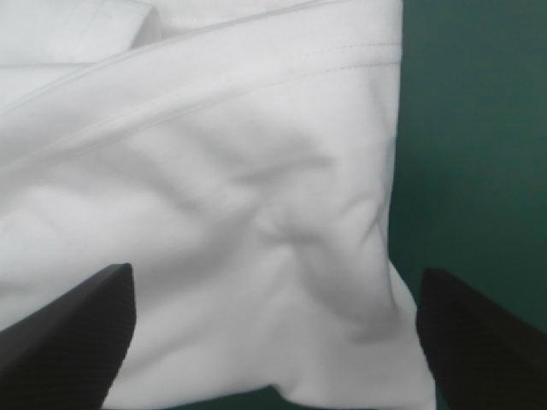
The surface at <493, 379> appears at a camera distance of 0.085 m.
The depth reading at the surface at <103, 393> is 0.104 m.
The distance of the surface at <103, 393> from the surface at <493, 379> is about 0.088 m.
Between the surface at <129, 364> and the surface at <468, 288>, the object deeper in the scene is the surface at <129, 364>.
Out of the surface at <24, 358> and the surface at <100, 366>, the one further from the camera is the surface at <100, 366>.
